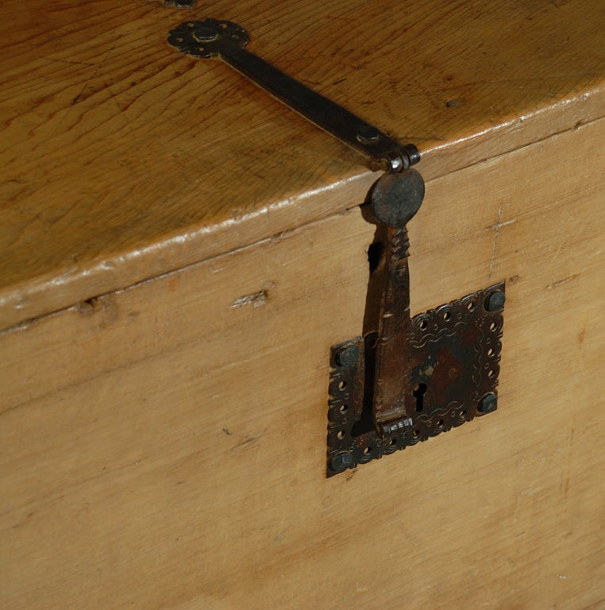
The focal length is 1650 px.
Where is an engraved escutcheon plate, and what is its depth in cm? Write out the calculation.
Pixel: (433, 379)
Opposite edges: (327, 453), (502, 318)
Apparent size = √((502 - 327)² + (453 - 318)²) = 221 px
True size ≈ 15.6 cm
Depth = focal length × true size / apparent size = 1650 × 15.6 / 221 = 116.5 cm
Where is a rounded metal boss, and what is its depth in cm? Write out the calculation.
Pixel: (207, 37)
Opposite edges: (168, 39), (248, 36)
Apparent size = √((248 - 168)² + (39 - 36)²) = 80 px
True size ≈ 5.8 cm
Depth = focal length × true size / apparent size = 1650 × 5.8 / 80 = 119.6 cm
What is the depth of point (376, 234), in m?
1.083
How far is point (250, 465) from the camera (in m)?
1.117
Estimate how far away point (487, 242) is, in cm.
114.5
